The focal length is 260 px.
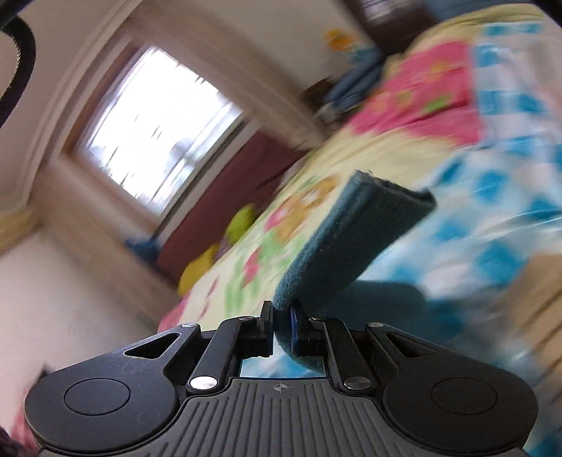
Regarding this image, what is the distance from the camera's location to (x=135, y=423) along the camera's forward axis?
0.038 meters

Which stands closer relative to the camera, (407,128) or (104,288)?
(407,128)

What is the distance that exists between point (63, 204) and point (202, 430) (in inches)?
115.82

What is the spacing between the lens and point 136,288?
2199mm

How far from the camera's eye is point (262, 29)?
5.369 ft

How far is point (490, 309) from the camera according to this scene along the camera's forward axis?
0.211m

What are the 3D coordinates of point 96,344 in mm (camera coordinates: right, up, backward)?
(-1576, -854, -1715)

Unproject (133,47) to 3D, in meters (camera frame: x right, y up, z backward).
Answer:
(-1.384, 1.827, -1.648)

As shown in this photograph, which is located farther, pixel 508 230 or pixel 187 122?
pixel 187 122

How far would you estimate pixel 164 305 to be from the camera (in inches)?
88.57

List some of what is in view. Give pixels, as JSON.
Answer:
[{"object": "sleeve", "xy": [352, 245]}]

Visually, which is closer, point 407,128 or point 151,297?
point 407,128

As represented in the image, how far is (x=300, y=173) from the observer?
3.791ft

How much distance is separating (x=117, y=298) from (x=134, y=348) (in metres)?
2.756

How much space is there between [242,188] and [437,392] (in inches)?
81.94

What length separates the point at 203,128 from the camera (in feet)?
7.119

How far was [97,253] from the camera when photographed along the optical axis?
2.103 metres

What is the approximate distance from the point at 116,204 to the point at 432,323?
8.702 feet
